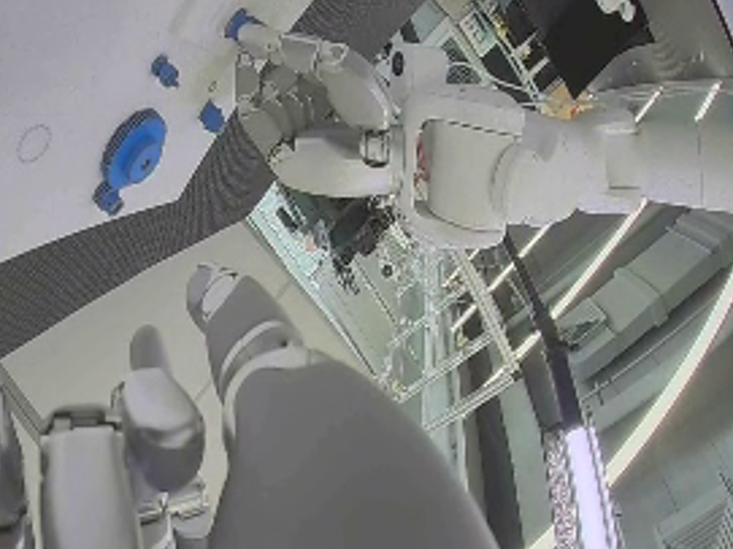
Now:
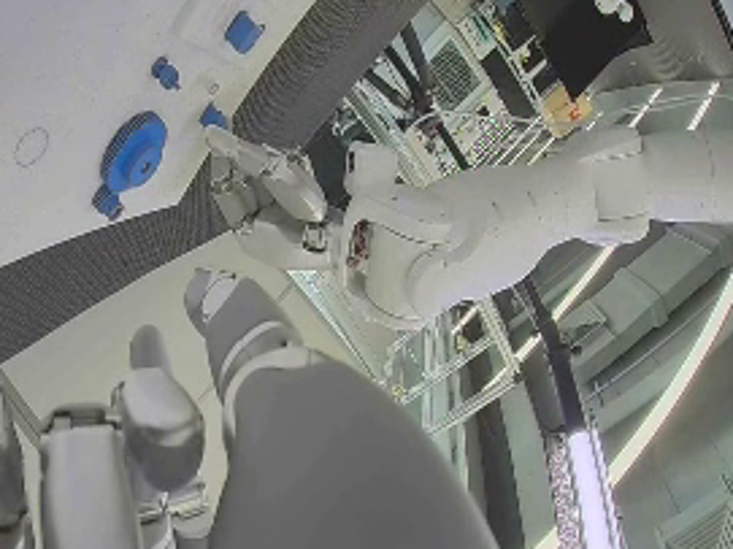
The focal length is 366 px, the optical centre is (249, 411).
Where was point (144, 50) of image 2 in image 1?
[144, 48]
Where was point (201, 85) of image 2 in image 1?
[200, 82]
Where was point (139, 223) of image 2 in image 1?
[139, 218]
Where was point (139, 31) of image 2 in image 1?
[139, 30]
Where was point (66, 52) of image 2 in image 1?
[68, 52]
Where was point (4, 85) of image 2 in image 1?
[7, 83]
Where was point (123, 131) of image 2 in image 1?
[123, 128]
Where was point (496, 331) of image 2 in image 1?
[495, 329]
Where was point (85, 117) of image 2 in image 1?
[86, 115]
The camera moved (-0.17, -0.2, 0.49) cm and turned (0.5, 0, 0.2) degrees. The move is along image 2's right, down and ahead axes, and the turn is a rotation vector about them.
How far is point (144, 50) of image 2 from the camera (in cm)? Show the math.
Match in image 1: (144, 48)
Lens distortion: too large to triangulate
Depth ≈ 18.5 cm
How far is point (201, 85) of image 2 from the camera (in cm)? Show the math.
Match in image 1: (200, 82)
Lens distortion: too large to triangulate
Depth ≈ 26.4 cm
